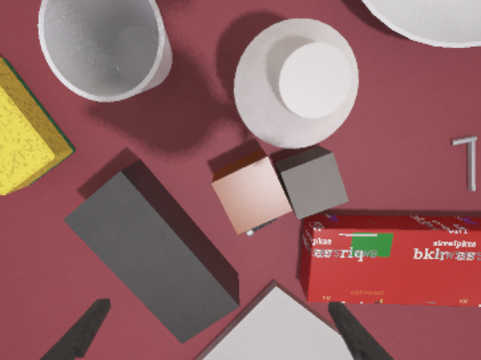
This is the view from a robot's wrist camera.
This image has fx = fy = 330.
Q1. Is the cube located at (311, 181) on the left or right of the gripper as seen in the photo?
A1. right

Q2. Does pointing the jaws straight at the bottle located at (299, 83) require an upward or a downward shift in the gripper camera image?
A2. up

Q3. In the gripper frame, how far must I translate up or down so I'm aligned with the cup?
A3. up 12 centimeters

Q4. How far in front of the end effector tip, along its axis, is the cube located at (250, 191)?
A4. around 14 centimeters

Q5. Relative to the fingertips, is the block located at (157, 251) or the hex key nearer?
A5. the block

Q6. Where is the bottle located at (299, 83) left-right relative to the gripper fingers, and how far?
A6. right 3 centimeters

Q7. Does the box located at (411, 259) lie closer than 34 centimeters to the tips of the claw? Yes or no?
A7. yes

